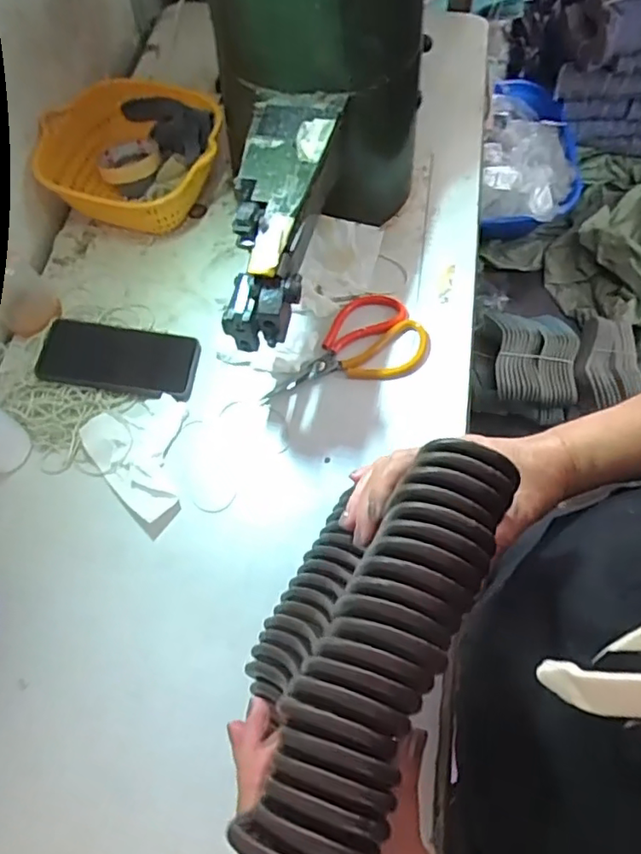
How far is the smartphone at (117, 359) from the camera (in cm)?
63.6
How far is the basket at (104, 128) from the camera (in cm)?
73.6
